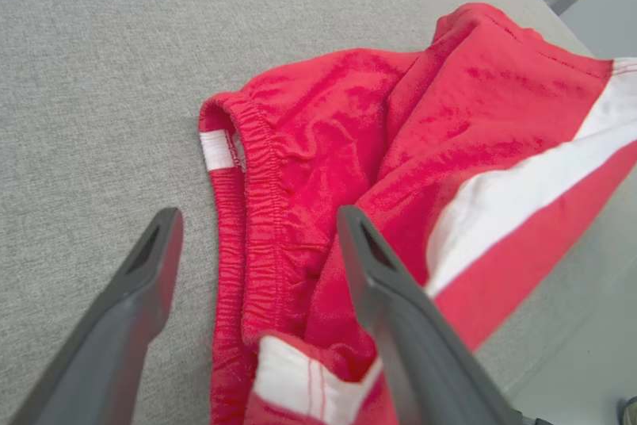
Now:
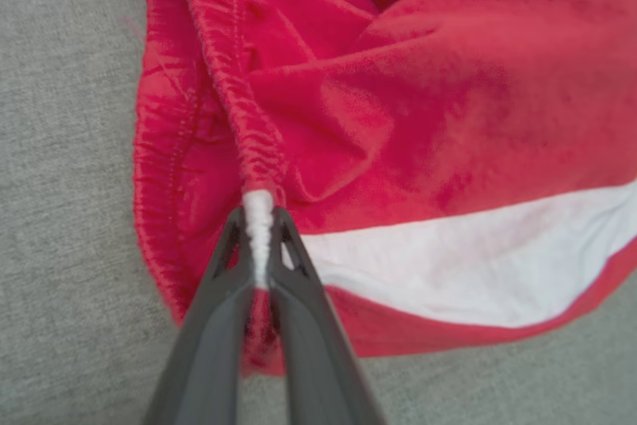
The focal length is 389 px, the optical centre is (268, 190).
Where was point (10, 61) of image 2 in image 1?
out of view
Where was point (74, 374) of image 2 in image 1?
out of view
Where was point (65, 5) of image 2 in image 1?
out of view
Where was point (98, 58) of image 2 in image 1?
out of view
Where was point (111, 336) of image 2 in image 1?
out of view
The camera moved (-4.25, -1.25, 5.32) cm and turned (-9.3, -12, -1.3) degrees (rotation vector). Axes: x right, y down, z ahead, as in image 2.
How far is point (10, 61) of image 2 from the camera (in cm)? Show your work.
Same point in image 1: out of view, so can't triangulate
Depth ≈ 11.6 cm
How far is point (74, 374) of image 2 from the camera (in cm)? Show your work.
Same point in image 1: out of view, so can't triangulate
Depth ≈ 10.0 cm
